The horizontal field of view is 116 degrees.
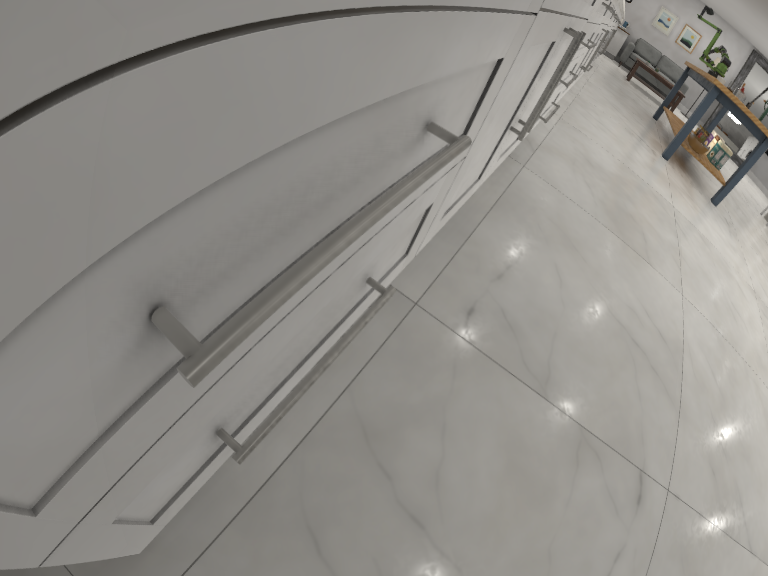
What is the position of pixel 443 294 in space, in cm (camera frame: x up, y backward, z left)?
(-1.7, -98.0, -15.5)

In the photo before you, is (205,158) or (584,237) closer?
(205,158)

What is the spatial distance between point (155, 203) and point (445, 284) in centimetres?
90.3

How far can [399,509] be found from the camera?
0.646 m

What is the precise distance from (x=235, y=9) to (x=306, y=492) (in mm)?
711

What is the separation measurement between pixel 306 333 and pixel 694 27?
9129 millimetres

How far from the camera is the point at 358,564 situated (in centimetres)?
56.5

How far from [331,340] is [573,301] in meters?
0.838

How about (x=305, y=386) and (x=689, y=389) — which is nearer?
(x=305, y=386)

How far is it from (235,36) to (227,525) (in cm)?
71.0

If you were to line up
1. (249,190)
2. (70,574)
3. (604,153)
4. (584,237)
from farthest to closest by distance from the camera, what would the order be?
1. (604,153)
2. (584,237)
3. (70,574)
4. (249,190)

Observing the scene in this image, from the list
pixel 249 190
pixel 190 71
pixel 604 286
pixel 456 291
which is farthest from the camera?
pixel 604 286

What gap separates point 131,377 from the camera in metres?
0.199

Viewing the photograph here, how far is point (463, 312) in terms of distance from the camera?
37.93 inches

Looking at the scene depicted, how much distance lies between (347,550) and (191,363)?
59.8 cm

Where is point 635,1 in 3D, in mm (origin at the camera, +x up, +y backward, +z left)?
(5794, -4920, -5086)

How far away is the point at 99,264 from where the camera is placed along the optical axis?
0.435 ft

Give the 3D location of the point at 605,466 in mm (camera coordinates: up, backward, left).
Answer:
(-466, -800, -578)

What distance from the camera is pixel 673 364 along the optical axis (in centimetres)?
109.4

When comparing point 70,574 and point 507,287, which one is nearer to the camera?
point 70,574

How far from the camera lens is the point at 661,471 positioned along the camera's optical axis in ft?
2.709

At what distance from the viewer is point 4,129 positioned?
0.061 m

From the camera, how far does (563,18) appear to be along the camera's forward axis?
22.59 inches
